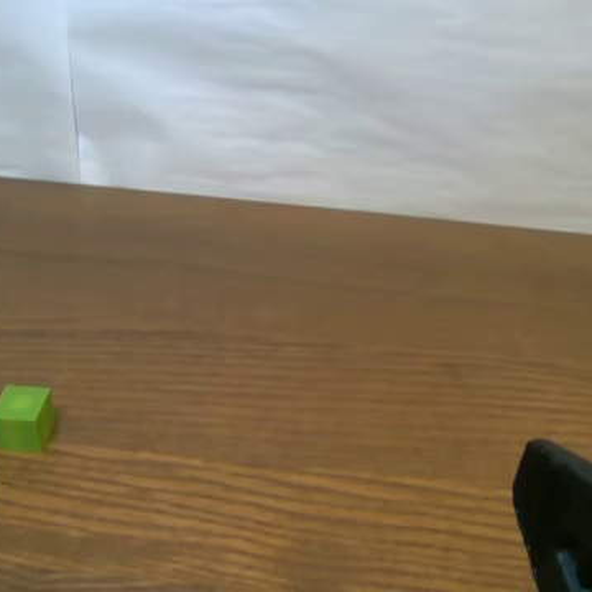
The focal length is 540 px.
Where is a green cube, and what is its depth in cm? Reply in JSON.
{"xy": [23, 418], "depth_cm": 29.5}
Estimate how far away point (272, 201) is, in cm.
64.2
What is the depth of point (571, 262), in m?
0.568
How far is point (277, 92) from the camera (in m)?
0.570
